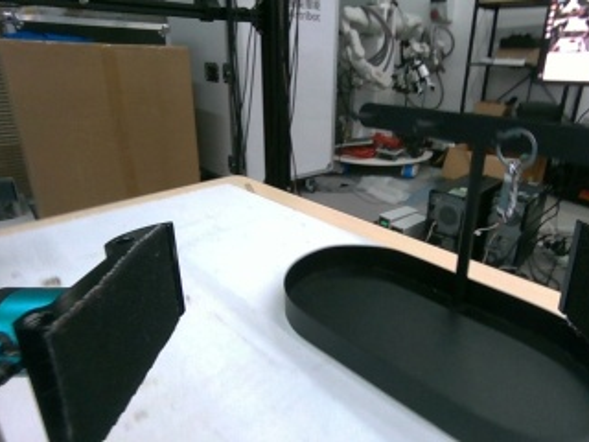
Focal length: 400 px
Input: If you stretched a string from the surface at x=543, y=310 straight to the surface at x=562, y=142, how long would it be? Answer in a sentence.
Output: It's about 16.0 cm.
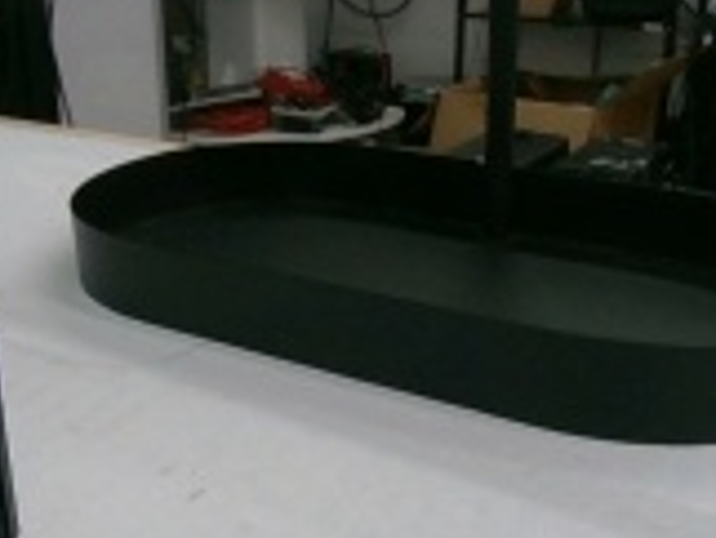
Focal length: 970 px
Input: If you stretched a string from the surface at x=37, y=24 straight to the surface at x=673, y=197, how long would it be? Answer in a sentence.
Output: It's about 125.5 cm.
